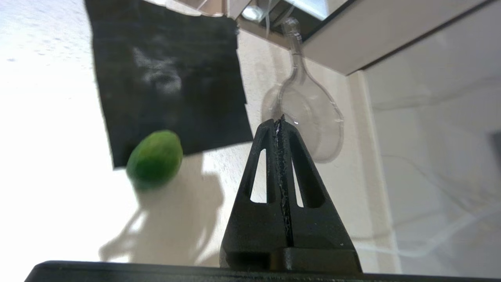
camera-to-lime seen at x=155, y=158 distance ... 12.4 inches
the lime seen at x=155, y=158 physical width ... 3.1 inches
